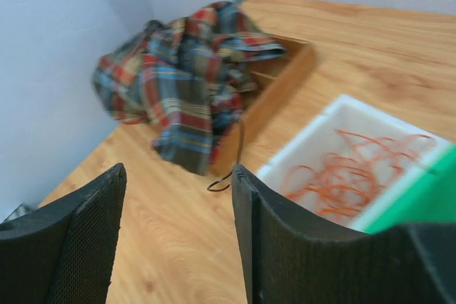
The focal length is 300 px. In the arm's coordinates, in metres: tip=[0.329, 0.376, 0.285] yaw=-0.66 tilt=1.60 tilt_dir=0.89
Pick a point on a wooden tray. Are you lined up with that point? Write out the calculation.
Wooden tray: pixel (281, 73)
Where the gripper would land if lowered vertically: (297, 301)
Offset right in the image ≈ 0.058 m (measured in the arm's xy plane; from this camera angle, the point appears left of the landing spot)
Offset up in the image ≈ 0.299 m
Image right, in the arm's axes = (cos(yaw), sin(yaw)) = (cos(-0.66), sin(-0.66)) = (0.790, -0.613)
Image up, in the arm's axes = (-sin(yaw), cos(yaw)) = (0.613, 0.790)
Move = offset right × image right + offset up × image up = 0.058 × (0.790, -0.613) + 0.299 × (0.613, 0.790) = (0.229, 0.201) m
Goal = tip + move = (0.329, 0.376) + (0.229, 0.201) = (0.558, 0.577) m
Distance to move = √(0.229² + 0.201²) = 0.305 m
Lined up (within 0.02 m)? 0.305 ≥ 0.02, so no
